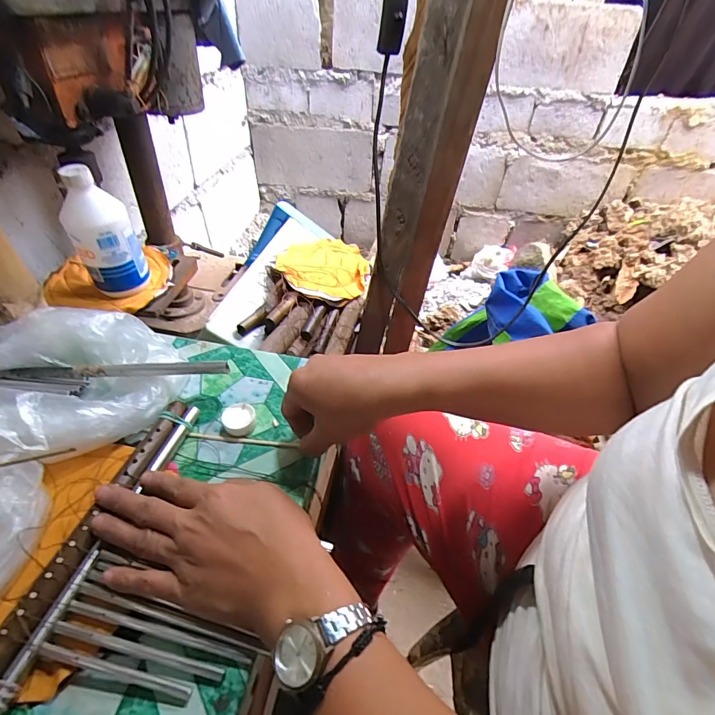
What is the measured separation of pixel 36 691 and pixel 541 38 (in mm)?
1546

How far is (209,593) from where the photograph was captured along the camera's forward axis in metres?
0.254

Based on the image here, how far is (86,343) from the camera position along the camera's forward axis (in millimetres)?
426

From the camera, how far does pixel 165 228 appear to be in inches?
27.70

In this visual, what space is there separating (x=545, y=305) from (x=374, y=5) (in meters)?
1.038

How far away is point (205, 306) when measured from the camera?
2.656ft

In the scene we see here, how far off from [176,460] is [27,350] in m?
0.205

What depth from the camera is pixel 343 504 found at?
0.575 meters

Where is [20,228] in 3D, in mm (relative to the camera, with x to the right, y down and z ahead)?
(-498, -192, 596)

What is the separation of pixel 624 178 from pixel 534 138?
32.1 cm

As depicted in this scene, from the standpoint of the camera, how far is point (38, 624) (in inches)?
9.93

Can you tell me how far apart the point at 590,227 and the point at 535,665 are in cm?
137.1

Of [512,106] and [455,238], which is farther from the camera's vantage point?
[455,238]

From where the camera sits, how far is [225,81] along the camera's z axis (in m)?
1.132

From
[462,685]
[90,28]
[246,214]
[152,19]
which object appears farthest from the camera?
[246,214]

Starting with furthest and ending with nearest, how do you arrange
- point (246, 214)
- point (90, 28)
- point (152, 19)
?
point (246, 214), point (152, 19), point (90, 28)

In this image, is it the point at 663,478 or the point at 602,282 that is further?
the point at 602,282

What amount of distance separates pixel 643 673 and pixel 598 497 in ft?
0.286

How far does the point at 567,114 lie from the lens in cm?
118.7

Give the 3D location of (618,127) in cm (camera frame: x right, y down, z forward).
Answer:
(76.2, -67.0, 117.4)

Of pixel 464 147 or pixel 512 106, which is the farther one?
pixel 512 106

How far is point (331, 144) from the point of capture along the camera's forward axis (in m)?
1.317

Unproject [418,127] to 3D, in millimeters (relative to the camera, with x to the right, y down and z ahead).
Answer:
(74, -279, 488)
